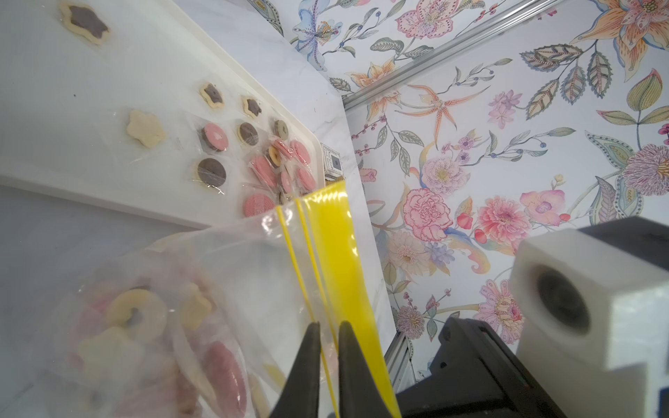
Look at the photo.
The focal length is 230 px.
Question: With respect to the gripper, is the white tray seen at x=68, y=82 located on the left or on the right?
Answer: left

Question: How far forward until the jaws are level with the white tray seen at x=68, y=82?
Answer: about 13.3 centimeters

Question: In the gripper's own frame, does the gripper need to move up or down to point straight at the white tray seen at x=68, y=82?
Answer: up

